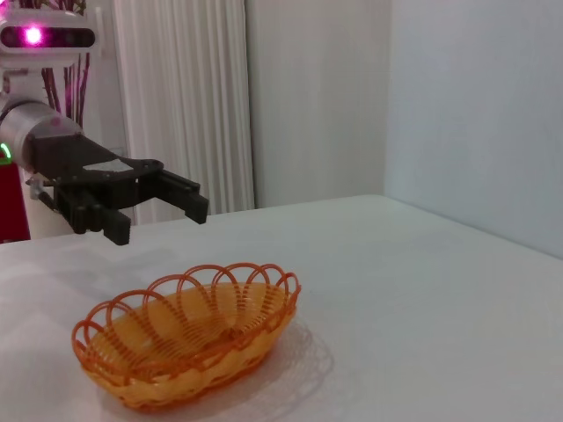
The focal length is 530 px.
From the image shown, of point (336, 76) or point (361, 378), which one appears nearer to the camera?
point (361, 378)

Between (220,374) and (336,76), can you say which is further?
(336,76)

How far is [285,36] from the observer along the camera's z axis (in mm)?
1398

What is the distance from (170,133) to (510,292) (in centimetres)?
132.1

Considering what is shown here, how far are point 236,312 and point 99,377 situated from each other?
0.150 meters

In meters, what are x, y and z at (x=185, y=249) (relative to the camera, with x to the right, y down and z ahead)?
(-0.133, 0.048, 0.691)

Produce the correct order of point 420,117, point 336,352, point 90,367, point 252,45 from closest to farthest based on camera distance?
1. point 90,367
2. point 336,352
3. point 420,117
4. point 252,45

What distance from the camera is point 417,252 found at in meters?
0.659

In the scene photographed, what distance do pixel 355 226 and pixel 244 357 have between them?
41.9cm

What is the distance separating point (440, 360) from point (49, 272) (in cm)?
45.1

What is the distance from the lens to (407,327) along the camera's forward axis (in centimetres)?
47.4

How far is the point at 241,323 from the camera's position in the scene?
0.465m

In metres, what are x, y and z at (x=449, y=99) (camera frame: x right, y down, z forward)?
(0.237, -0.164, 0.781)

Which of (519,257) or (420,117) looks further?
(420,117)

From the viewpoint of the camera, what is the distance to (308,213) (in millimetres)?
843

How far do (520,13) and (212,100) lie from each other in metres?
1.155

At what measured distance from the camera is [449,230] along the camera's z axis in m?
0.740

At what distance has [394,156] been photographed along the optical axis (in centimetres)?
93.7

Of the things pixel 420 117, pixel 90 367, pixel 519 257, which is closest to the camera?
pixel 90 367

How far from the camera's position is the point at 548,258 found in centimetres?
63.0

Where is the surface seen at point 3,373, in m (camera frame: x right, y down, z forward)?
(-0.225, 0.127, 0.425)

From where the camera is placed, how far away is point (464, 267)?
23.87 inches

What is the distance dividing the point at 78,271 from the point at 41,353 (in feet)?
0.627
